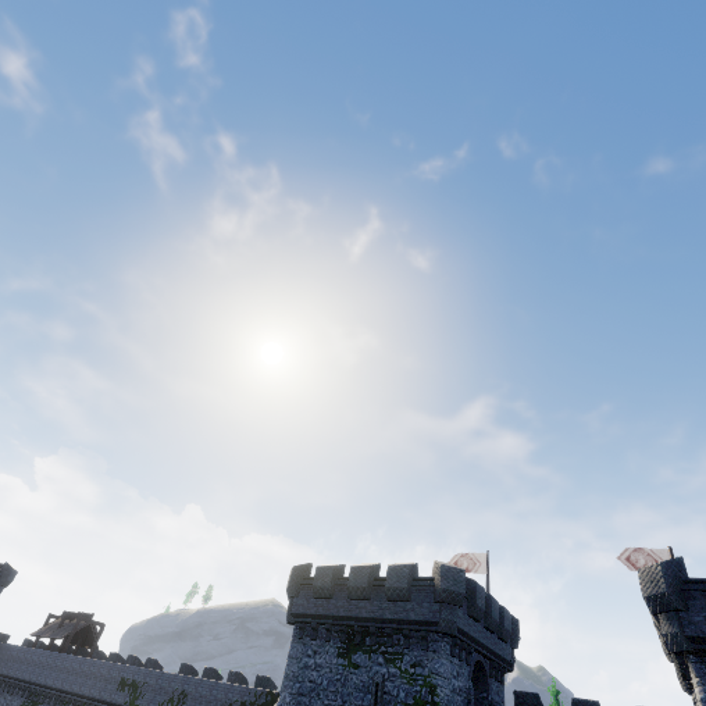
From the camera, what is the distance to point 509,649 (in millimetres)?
26993

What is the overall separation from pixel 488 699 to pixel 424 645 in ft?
22.2

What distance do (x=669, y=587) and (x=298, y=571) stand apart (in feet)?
64.7

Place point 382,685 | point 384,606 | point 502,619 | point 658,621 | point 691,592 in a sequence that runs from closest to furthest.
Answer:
1. point 691,592
2. point 658,621
3. point 382,685
4. point 384,606
5. point 502,619

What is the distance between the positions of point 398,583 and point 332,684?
6.39 metres

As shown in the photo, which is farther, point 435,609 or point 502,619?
point 502,619

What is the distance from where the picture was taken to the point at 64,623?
144 feet

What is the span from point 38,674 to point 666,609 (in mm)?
51314

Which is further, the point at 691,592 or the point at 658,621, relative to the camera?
the point at 658,621

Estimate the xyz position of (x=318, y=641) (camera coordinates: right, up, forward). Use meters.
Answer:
(-1.97, -17.05, 24.27)

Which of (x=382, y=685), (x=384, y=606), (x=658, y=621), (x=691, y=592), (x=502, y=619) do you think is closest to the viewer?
(x=691, y=592)

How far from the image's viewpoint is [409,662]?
69.3 ft

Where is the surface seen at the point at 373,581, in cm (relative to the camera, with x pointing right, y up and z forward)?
(117, -1355, 2454)

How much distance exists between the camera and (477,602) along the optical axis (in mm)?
23086

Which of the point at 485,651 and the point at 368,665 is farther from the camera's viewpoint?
the point at 485,651

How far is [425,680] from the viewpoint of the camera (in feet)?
66.3

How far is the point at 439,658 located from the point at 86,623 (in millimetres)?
40413

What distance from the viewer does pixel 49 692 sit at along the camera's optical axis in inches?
1436

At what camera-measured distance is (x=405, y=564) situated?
23680 millimetres

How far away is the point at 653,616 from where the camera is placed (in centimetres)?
1901

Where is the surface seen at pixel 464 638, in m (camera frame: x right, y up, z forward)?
(5.88, -15.27, 22.02)

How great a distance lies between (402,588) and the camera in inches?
901

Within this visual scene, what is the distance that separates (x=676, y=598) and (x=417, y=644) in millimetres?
11794
